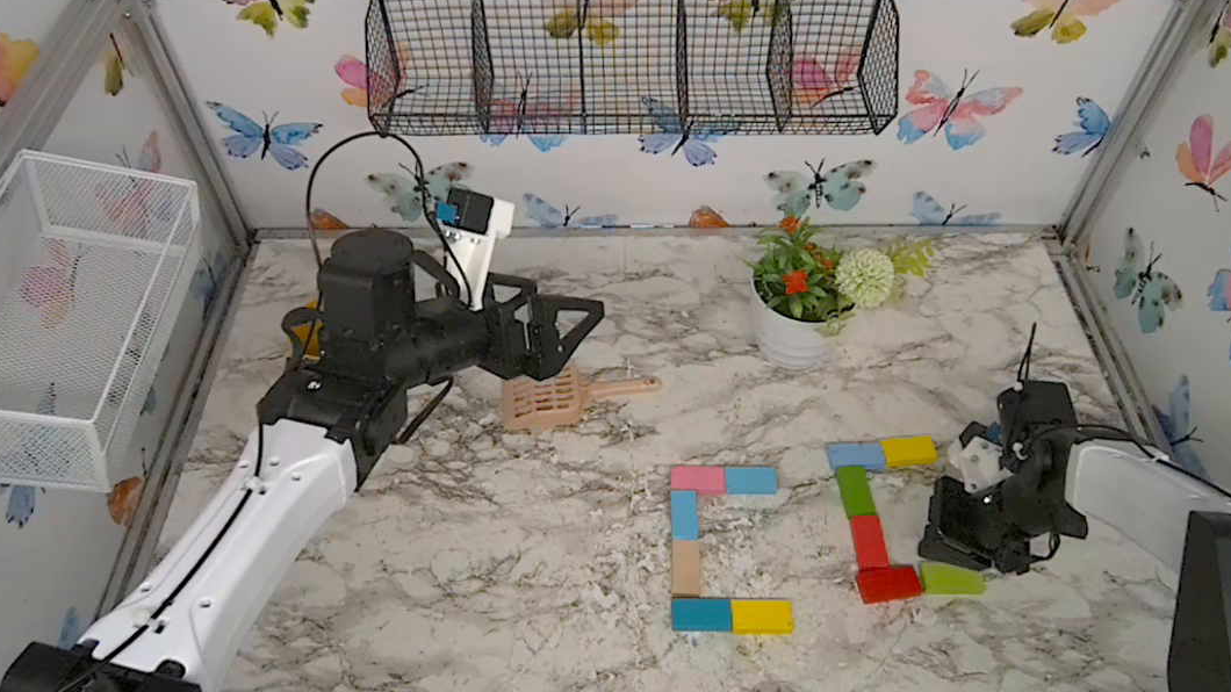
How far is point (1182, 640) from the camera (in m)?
0.501
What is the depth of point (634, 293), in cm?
116.7
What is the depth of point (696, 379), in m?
1.082
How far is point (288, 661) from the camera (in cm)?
86.4
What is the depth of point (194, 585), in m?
0.461
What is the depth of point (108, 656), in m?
0.427
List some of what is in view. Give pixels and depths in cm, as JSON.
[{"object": "sky blue short block", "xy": [739, 481], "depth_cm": 98.4}, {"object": "small yellow building block", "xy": [746, 617], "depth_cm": 88.2}, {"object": "natural wood building block", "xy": [686, 557], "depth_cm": 92.1}, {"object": "green flat building block", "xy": [856, 491], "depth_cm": 98.8}, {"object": "teal building block", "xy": [697, 613], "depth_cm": 89.0}, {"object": "yellow long building block", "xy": [920, 449], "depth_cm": 99.5}]
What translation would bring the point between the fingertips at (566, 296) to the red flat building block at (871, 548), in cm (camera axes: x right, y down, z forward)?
31.8, 26.6, 16.3
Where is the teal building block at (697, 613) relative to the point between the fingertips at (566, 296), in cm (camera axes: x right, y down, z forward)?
12.7, 32.0, 11.7
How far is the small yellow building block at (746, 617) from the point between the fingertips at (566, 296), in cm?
38.2
